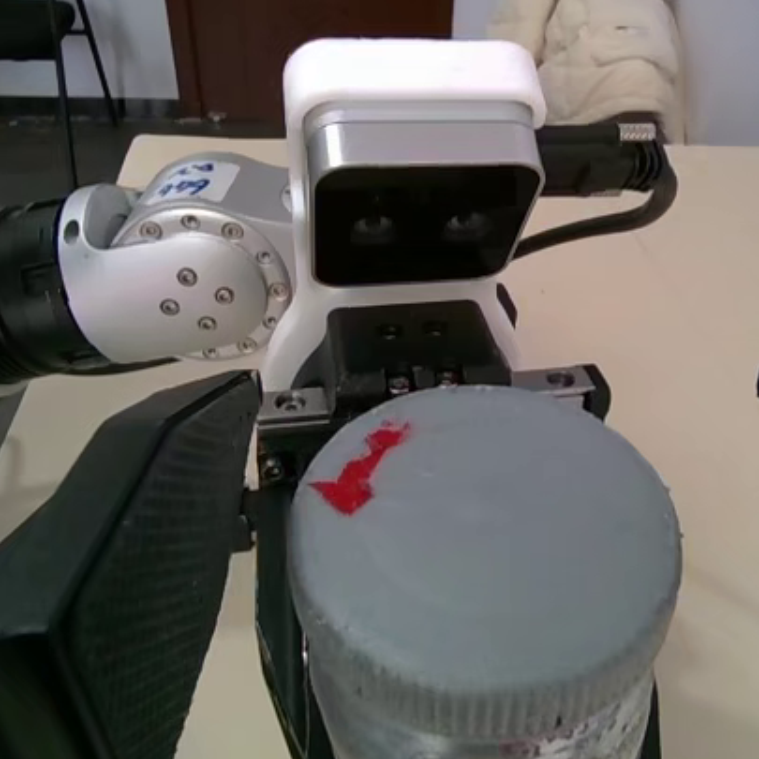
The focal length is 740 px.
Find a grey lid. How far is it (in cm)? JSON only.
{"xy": [488, 583], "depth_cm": 7.3}
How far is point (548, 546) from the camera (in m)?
0.077
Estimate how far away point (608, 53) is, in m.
1.175
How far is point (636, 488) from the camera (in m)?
0.085
